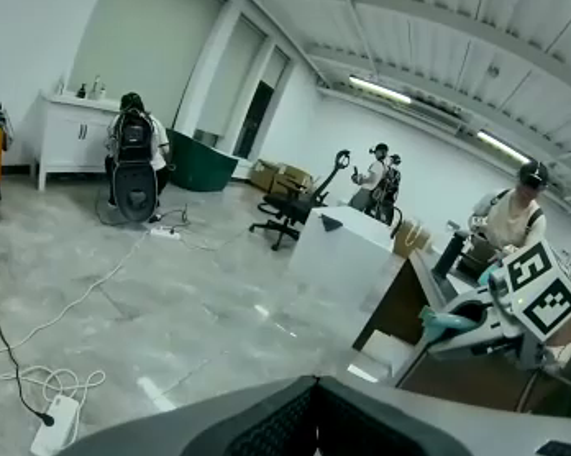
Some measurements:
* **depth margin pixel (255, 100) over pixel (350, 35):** 114 cm
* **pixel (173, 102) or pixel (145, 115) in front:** pixel (145, 115)
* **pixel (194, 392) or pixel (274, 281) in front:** pixel (194, 392)
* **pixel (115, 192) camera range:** 166 cm
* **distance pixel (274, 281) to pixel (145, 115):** 157 cm
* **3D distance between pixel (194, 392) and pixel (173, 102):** 345 cm
